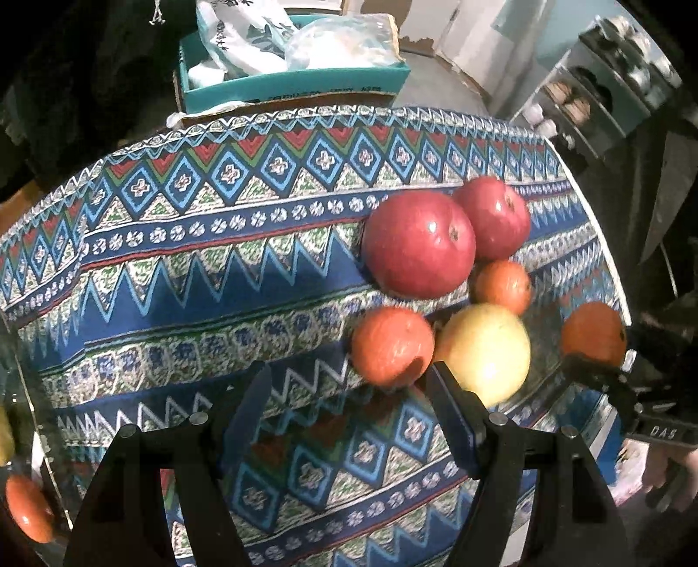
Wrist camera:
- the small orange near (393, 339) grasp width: 4.5 cm
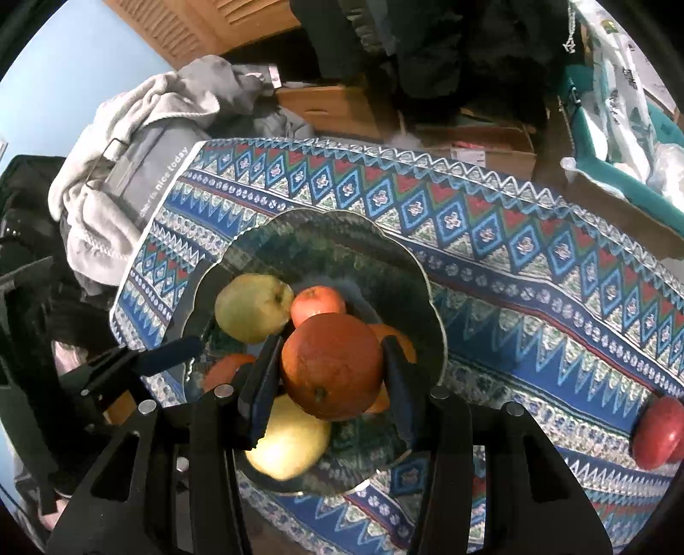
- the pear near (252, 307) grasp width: 6.2 cm
